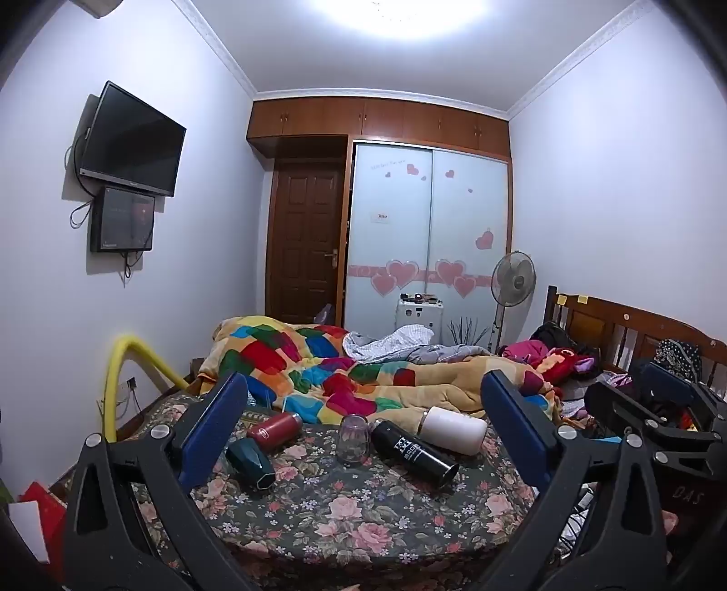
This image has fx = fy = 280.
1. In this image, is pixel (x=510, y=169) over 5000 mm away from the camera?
Nope
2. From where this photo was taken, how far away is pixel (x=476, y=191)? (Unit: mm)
Approx. 2287 mm
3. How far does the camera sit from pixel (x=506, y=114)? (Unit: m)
Approx. 2.100 m
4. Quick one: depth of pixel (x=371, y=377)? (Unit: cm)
Approx. 103.4 cm
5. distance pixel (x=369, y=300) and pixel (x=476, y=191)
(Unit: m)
Approx. 1.402 m
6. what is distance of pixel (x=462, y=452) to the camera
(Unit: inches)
Approx. 19.1 in
